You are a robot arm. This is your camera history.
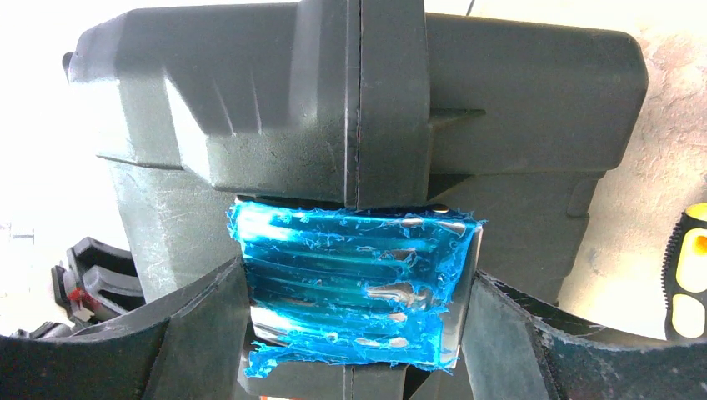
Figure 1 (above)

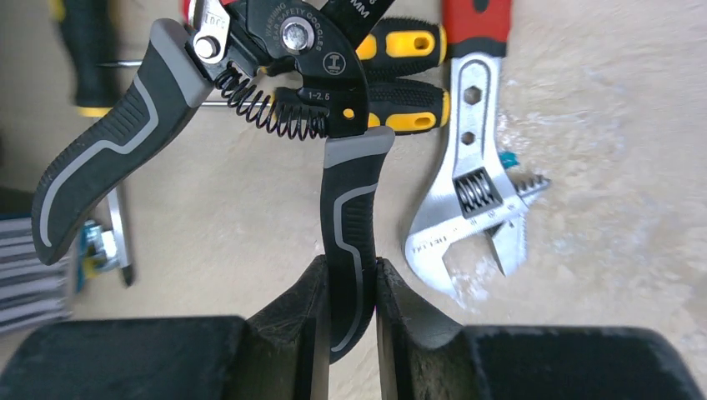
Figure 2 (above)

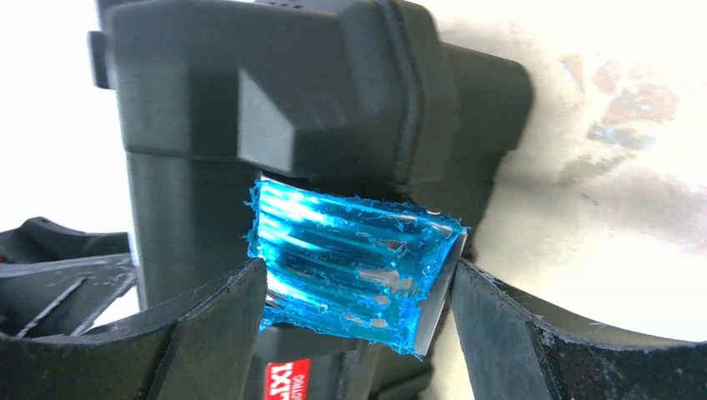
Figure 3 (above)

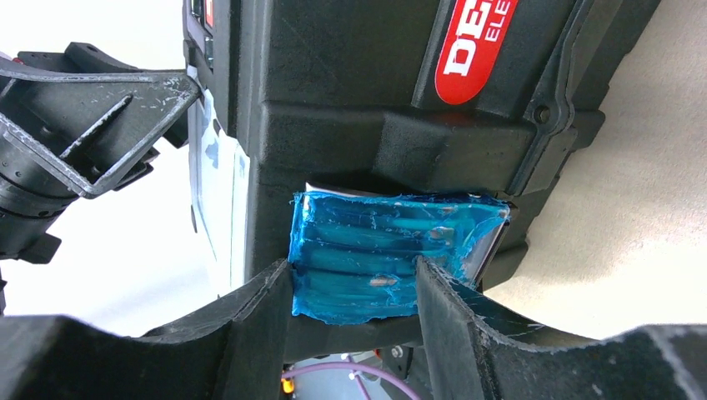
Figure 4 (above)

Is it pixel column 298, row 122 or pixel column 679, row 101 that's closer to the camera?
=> Pixel column 298, row 122.
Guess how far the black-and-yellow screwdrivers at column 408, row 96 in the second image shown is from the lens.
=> 16.2 centimeters.
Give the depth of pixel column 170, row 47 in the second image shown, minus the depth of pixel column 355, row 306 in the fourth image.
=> -5.8 centimeters.
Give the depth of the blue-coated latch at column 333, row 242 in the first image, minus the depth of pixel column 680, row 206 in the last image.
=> -7.1 centimeters.
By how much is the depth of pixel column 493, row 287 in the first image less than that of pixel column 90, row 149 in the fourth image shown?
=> 9.7 centimeters.
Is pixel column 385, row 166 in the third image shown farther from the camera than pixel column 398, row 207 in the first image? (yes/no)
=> Yes.
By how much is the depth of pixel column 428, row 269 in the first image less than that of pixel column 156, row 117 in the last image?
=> 8.0 centimeters.
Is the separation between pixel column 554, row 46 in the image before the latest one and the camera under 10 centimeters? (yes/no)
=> No.
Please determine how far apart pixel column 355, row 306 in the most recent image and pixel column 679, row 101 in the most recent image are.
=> 19.6 centimeters.
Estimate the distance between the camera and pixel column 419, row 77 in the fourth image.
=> 12.5 centimeters.
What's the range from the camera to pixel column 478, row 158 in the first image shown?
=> 13.6 centimeters.
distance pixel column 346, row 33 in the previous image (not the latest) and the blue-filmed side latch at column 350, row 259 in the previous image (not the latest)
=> 9.0 centimeters.
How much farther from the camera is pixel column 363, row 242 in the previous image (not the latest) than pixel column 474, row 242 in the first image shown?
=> 2.0 centimeters.
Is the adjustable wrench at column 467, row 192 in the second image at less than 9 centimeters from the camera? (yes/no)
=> No.
